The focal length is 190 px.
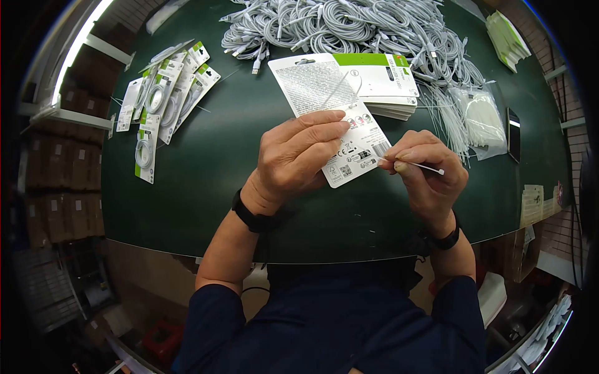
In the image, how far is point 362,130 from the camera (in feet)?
0.723

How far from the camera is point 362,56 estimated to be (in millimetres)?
272

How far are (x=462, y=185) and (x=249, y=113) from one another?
38.9cm

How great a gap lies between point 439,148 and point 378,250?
0.246m

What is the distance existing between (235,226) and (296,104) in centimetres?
19.0

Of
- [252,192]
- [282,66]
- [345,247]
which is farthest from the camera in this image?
[345,247]

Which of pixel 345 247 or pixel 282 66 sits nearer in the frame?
pixel 282 66

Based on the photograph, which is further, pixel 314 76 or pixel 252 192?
pixel 252 192

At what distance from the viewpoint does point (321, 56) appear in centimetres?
21.8

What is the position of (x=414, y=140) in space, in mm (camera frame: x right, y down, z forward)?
(114, -55, 161)

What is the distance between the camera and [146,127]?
35.6 cm

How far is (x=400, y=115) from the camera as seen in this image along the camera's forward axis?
0.309 meters

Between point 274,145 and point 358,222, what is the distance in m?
0.228

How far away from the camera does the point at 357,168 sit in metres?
0.211

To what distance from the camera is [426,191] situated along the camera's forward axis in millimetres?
171

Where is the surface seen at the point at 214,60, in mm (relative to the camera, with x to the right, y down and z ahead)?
(-213, -345, 364)

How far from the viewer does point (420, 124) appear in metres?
0.321

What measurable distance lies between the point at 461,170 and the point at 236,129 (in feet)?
1.272

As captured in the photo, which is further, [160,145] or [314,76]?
[160,145]

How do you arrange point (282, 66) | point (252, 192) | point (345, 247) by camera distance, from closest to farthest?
point (282, 66), point (252, 192), point (345, 247)

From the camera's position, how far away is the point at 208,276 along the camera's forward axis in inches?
11.61

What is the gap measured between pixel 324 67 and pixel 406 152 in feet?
0.529

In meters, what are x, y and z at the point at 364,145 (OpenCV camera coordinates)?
(0.078, -0.061, 0.217)
